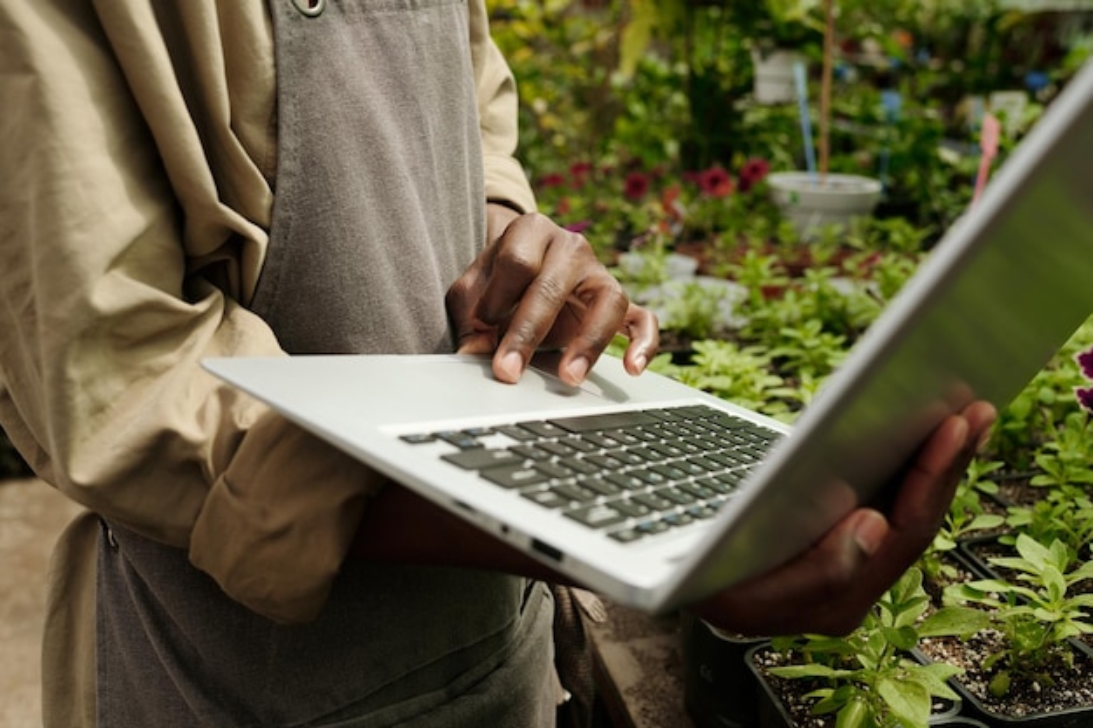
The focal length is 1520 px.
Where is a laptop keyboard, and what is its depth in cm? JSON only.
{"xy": [617, 465], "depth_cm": 91.0}
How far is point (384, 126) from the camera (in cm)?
109.0
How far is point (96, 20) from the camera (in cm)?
91.1
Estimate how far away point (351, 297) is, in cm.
107.0
